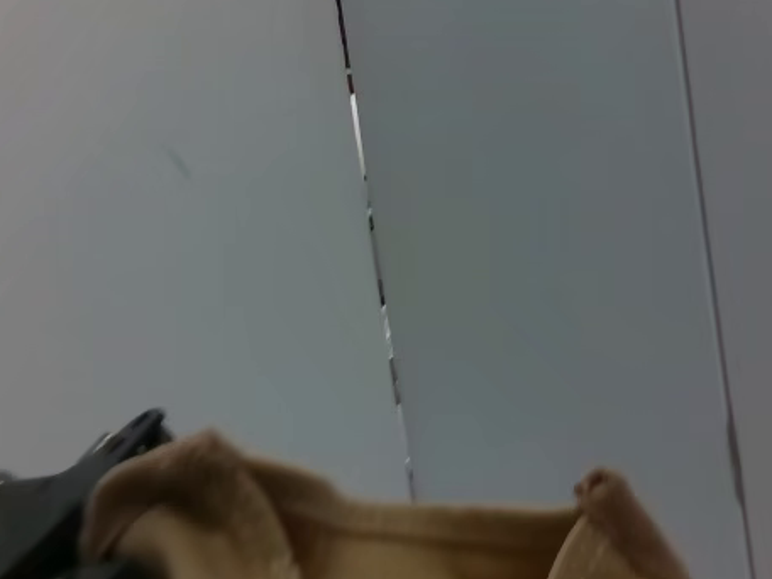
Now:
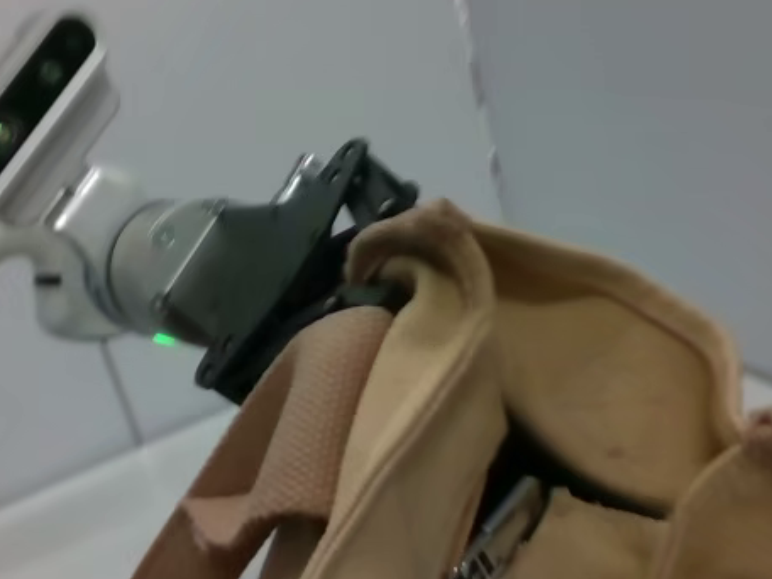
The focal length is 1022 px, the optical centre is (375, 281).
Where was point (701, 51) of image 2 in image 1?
[618, 372]
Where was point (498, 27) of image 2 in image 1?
[419, 331]
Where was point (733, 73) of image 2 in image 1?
[650, 398]
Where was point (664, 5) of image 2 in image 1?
[581, 322]
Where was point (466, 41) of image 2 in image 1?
[386, 342]
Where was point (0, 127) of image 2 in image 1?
out of view
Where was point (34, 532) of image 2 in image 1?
out of view
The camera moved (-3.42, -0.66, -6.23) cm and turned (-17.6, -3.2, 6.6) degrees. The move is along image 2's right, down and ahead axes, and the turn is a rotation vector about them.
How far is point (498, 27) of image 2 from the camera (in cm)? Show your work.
In image 1: (419, 331)
Lens distortion: small
Without the rotation = (419, 331) rotated by (17.6, 3.2, -6.6) degrees = (466, 2)
Parallax in x = 466 − 498 = -32 px
Pixels from centre = 466 − 375 = 91 px
Depth = (focal length × move right − pixels from centre × move ahead) ÷ parallax = (1022 × (-3.42) − 91 × (-6.23)) ÷ (-32) = (-3495.24 − (-566.93)) ÷ (-32) = -2928.31 ÷ (-32) = 91.5 cm
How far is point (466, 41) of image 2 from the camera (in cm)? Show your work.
In image 1: (386, 342)
Lens distortion: small
Without the rotation = (386, 342) rotated by (17.6, 3.2, -6.6) degrees = (433, 18)
Parallax in x = 433 − 466 = -33 px
Pixels from centre = 433 − 375 = 58 px
Depth = (focal length × move right − pixels from centre × move ahead) ÷ parallax = (1022 × (-3.42) − 58 × (-6.23)) ÷ (-33) = (-3495.24 − (-361.34)) ÷ (-33) = -3133.9 ÷ (-33) = 95.0 cm
